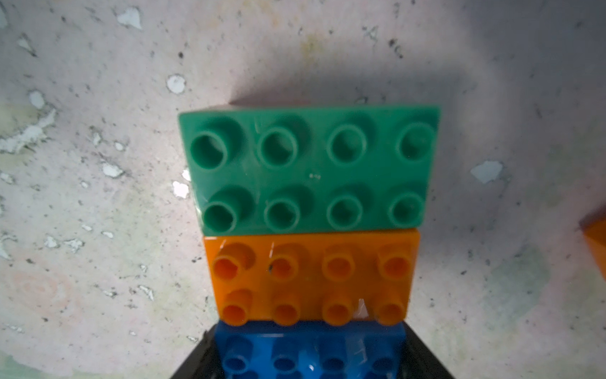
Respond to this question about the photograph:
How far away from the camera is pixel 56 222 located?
0.378 ft

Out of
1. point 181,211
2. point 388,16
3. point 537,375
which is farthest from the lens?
point 537,375

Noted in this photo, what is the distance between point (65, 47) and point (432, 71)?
137 mm

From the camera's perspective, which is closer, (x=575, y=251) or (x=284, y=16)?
(x=284, y=16)

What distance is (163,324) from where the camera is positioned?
0.135m

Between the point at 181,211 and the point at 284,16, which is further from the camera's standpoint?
the point at 181,211

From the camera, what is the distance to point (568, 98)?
0.298ft

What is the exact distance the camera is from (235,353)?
77mm

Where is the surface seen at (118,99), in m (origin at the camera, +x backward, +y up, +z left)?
(-0.096, 0.033, 0.073)

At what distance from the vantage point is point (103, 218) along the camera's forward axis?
114 millimetres

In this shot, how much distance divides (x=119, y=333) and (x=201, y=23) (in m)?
0.161

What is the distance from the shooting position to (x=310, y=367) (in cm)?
8.4

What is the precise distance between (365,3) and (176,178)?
0.097 meters

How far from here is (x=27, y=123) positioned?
10.0 centimetres

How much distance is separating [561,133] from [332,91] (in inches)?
3.63

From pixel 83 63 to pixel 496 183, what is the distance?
0.564 feet

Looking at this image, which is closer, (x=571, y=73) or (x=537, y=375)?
(x=571, y=73)

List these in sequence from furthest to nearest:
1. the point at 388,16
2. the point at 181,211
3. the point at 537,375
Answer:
the point at 537,375 → the point at 181,211 → the point at 388,16

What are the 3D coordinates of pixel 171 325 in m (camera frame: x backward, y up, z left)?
(-0.135, -0.072, 0.075)

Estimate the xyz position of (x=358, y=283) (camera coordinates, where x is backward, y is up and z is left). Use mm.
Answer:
(-74, -27, -17)

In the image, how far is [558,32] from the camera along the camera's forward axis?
8.4 centimetres

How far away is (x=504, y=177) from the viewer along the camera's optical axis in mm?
102

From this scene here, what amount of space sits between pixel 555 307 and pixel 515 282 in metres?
0.029
